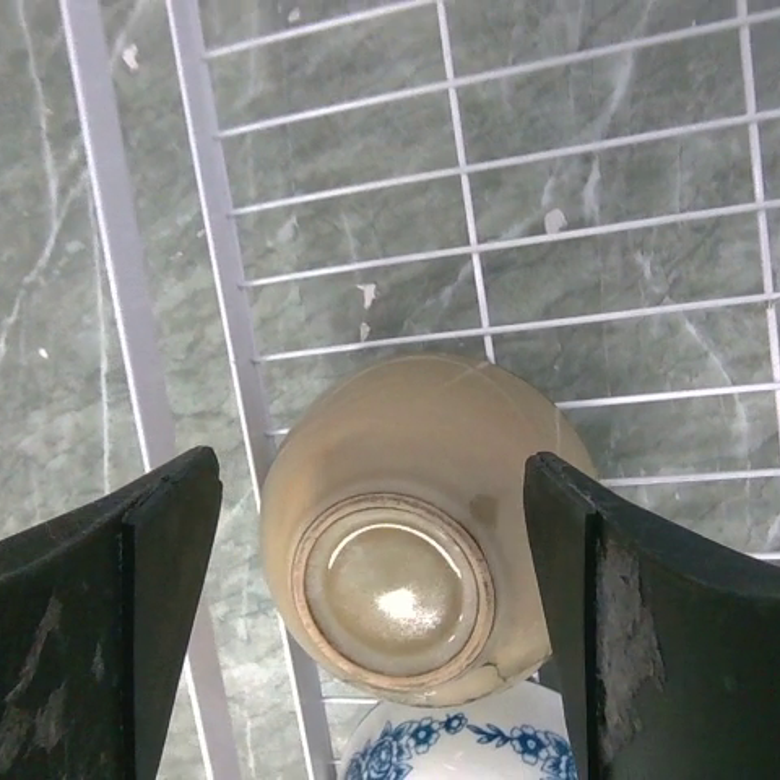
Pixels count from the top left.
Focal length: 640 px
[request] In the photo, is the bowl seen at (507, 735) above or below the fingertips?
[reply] below
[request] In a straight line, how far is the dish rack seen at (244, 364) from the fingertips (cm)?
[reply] 9.1
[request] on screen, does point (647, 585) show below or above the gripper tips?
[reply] below
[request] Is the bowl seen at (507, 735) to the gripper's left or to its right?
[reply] right
